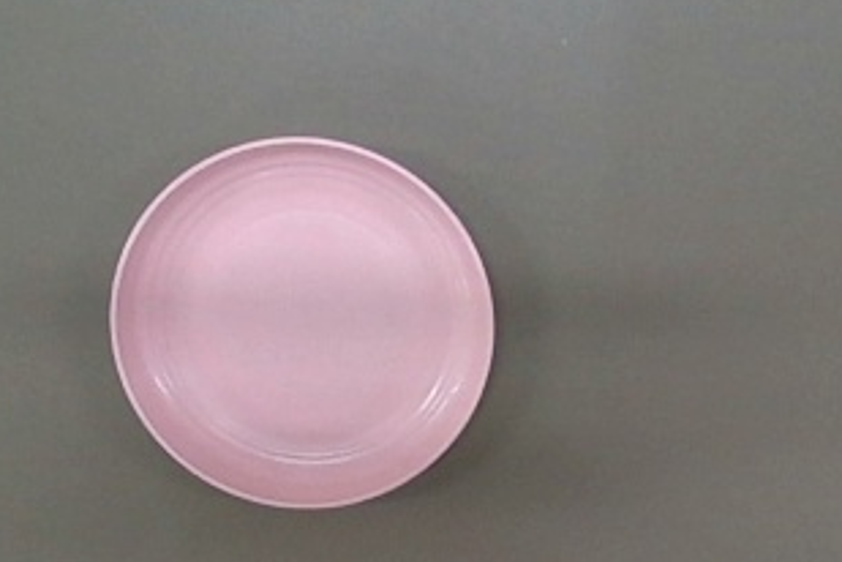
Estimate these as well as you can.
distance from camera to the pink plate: 0.568 metres.
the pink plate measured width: 0.197 metres.
